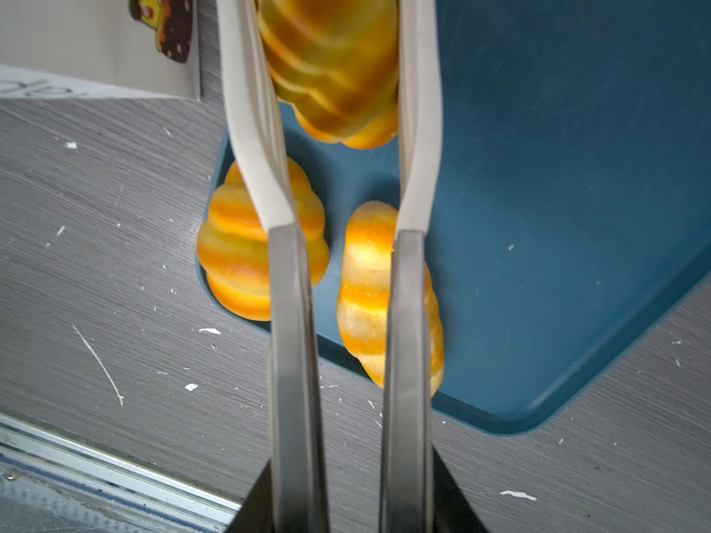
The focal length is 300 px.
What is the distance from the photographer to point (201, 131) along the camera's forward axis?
6.63 inches

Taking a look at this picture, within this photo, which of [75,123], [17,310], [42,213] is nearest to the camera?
[75,123]

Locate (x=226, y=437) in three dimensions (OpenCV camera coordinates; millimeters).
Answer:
(-117, 145, 270)

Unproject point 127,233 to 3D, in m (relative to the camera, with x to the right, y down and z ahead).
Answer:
(-0.149, -0.020, 0.196)

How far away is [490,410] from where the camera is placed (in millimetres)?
231

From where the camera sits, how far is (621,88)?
143 millimetres

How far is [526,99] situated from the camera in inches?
5.77

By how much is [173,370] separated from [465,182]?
253 mm

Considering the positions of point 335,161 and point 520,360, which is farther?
point 520,360

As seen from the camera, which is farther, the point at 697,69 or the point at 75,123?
the point at 75,123

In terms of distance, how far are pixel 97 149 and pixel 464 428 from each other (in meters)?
0.316

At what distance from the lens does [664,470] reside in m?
0.250

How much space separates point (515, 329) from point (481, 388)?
5.3 centimetres

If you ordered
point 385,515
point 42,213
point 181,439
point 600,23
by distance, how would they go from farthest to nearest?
point 181,439 → point 42,213 → point 600,23 → point 385,515

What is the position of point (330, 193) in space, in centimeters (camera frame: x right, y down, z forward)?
(-1.5, -3.9, 17.1)

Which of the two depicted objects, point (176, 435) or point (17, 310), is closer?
point (17, 310)

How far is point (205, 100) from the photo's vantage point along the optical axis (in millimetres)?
162

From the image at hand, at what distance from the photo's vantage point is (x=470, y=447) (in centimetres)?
25.5

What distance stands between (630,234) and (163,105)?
0.269 meters

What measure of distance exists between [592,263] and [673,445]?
0.617ft

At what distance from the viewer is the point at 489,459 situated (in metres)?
0.258

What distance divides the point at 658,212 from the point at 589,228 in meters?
0.035

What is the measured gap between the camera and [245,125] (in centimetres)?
7.0
